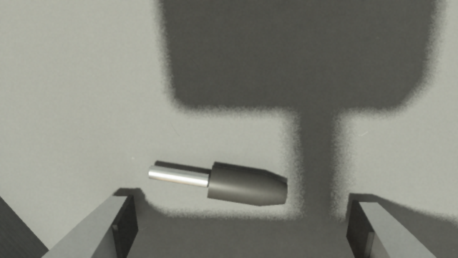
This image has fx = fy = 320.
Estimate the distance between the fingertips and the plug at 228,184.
1.5 cm.
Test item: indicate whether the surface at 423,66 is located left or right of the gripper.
Right.
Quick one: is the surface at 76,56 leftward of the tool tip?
Yes.
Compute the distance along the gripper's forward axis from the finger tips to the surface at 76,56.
0.6 cm.
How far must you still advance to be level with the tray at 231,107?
0.5 cm.
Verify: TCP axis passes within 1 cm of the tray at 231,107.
No.
